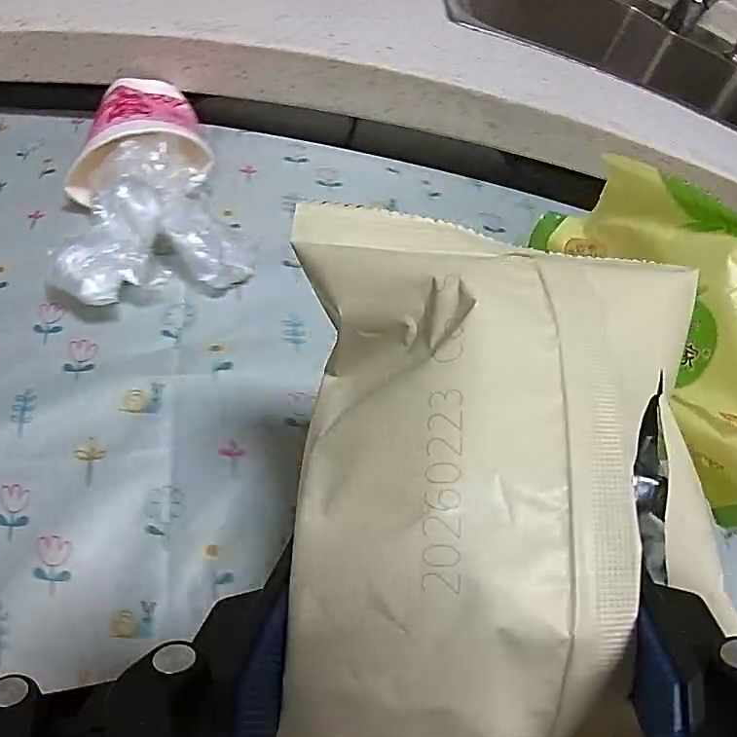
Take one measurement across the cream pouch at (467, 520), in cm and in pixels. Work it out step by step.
True size ≈ 5.7 cm
Edge pixels: (297, 507), (637, 534)
Size in the image = √((637 - 297)² + (534 - 507)²) = 341 px
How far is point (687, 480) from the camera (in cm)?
12.2
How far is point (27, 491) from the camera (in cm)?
19.5
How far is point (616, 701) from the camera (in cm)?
8.5
